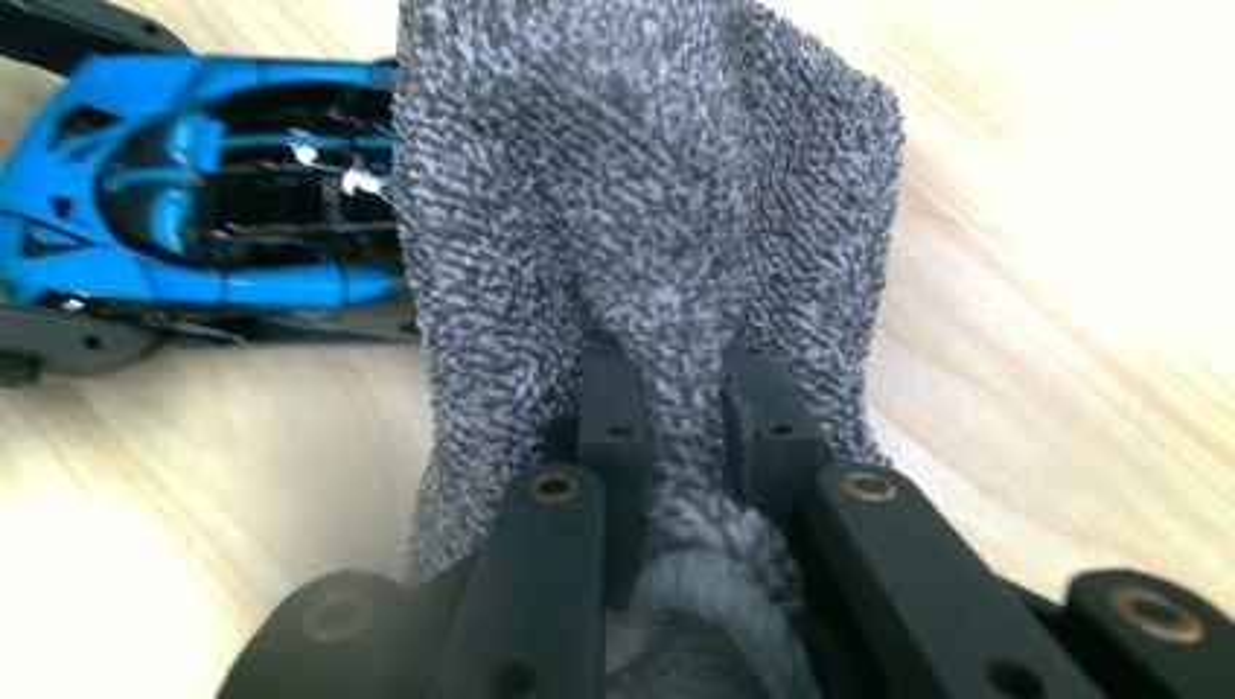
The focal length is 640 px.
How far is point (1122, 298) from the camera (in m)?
0.161
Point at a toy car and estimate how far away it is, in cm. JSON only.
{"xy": [199, 214], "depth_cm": 13.1}
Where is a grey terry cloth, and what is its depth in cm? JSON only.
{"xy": [650, 152], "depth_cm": 9.2}
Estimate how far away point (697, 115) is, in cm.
9.4
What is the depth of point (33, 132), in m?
0.143
